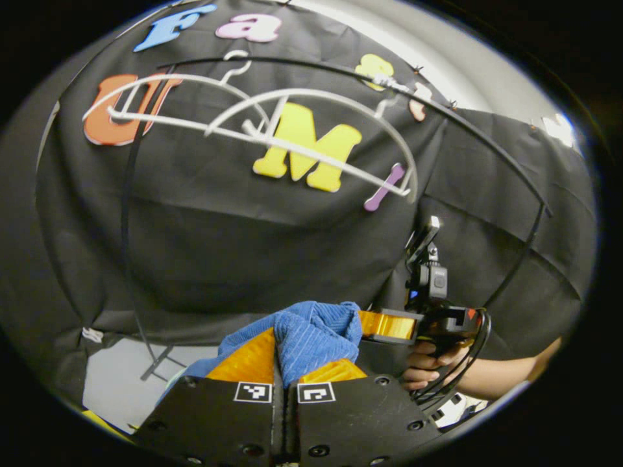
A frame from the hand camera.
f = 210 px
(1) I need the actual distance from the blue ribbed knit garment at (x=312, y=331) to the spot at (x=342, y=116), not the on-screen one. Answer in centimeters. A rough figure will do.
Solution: It's about 75 centimeters.
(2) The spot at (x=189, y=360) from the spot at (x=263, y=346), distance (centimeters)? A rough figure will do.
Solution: Around 95 centimeters, point to point.
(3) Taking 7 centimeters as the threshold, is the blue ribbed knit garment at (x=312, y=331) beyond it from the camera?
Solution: Yep.
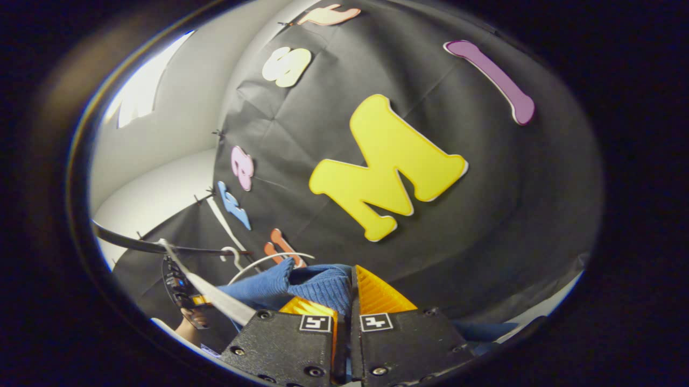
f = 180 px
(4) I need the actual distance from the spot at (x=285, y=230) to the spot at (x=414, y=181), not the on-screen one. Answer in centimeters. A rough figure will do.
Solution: It's about 57 centimeters.
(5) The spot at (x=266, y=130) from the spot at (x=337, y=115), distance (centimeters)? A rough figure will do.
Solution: Around 34 centimeters, point to point.
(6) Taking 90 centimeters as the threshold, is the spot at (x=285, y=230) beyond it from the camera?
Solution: Nope.
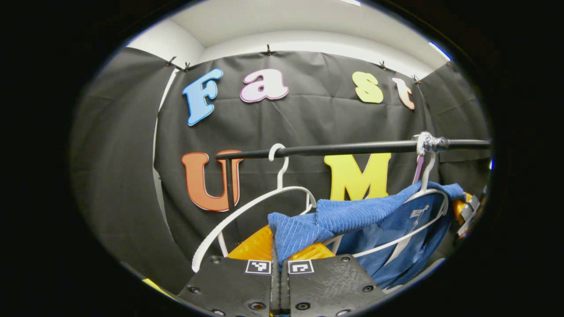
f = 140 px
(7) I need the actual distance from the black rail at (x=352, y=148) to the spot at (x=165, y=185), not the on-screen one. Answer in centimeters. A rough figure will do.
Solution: It's about 76 centimeters.
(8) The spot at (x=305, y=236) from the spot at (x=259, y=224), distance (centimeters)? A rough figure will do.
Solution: Around 49 centimeters, point to point.
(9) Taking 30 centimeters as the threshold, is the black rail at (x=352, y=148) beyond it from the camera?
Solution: Nope.
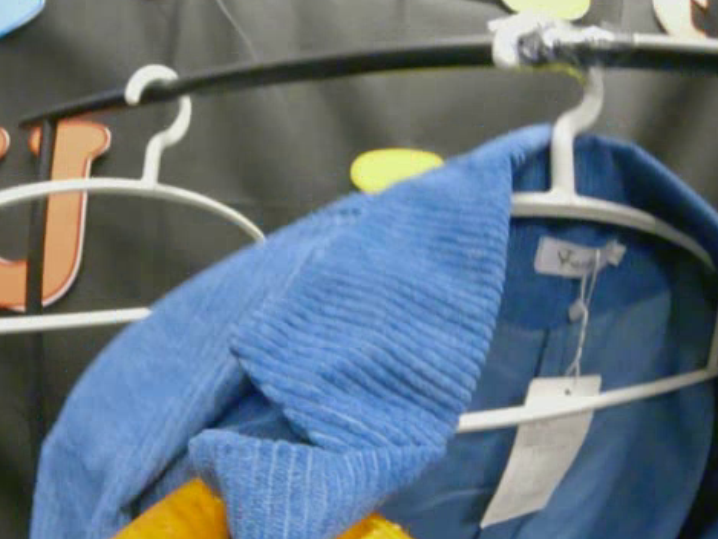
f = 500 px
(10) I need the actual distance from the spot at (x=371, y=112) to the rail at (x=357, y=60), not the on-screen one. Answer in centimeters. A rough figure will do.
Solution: It's about 39 centimeters.
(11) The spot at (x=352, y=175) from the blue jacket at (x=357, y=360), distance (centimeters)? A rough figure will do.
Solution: Around 49 centimeters, point to point.
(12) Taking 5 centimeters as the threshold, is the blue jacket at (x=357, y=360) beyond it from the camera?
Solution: Yep.
